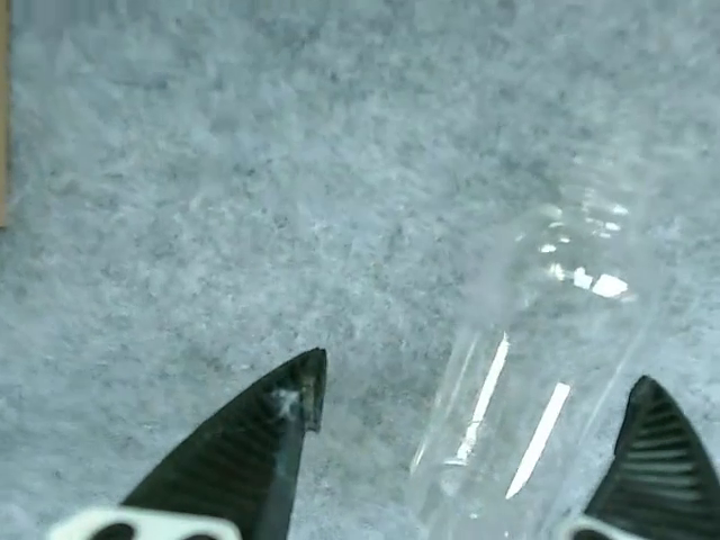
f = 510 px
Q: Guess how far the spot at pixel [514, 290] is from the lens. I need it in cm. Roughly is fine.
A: 15 centimeters
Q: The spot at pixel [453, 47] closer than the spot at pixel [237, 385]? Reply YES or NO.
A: YES
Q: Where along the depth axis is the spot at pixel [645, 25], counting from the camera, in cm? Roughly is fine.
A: 12 centimeters
